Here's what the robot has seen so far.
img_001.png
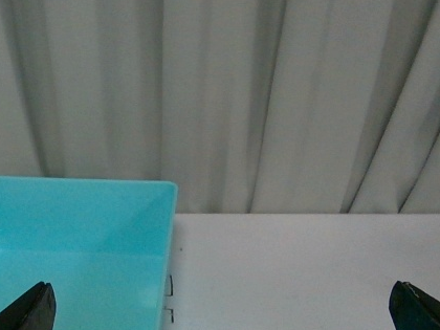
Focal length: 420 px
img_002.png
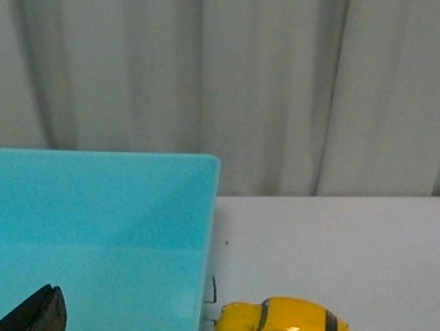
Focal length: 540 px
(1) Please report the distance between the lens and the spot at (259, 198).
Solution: 600 mm.
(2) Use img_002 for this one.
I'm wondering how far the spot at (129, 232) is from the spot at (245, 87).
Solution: 178 mm.
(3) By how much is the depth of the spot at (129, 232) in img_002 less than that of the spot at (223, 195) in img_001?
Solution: 87 mm.
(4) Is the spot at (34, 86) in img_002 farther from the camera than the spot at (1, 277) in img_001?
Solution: Yes.
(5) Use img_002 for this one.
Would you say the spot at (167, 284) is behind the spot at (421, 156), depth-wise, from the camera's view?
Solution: No.
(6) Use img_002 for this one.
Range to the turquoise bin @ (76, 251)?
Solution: 511 mm.
